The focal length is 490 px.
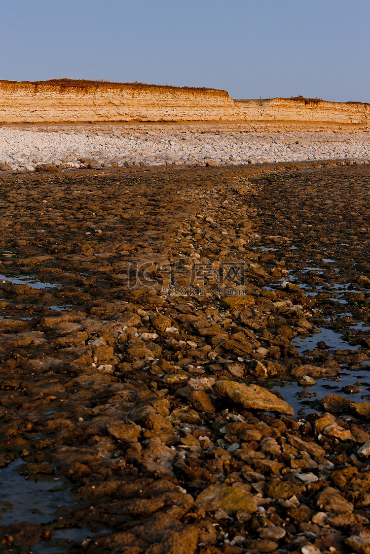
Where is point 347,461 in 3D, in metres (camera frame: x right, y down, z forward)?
(1.11, 1.27, 3.38)

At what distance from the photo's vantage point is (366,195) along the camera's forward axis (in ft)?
51.0

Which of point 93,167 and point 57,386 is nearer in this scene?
point 57,386

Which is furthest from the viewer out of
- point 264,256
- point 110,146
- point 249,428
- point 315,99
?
point 315,99

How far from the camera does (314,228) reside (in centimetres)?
1099

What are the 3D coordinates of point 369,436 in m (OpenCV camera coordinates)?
(1.38, 1.19, 3.67)

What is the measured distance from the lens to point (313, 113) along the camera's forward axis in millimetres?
43344

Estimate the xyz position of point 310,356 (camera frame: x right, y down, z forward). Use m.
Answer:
(1.29, 0.82, 5.07)

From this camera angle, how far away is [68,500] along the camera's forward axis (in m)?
2.82

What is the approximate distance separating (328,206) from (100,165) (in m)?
10.8

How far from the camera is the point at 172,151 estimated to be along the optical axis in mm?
26000

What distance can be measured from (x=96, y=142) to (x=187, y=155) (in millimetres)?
4761

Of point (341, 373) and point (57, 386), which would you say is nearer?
point (57, 386)

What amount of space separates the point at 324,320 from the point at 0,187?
11.4 metres

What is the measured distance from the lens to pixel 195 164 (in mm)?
23422

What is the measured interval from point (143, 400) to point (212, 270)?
146 inches

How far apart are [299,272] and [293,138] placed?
1199 inches

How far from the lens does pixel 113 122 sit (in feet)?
102

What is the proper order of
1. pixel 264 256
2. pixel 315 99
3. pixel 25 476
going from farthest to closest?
1. pixel 315 99
2. pixel 264 256
3. pixel 25 476

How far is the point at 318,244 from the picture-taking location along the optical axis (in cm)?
959

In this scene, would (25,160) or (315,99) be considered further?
(315,99)

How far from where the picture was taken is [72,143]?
24469mm

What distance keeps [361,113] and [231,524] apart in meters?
51.5
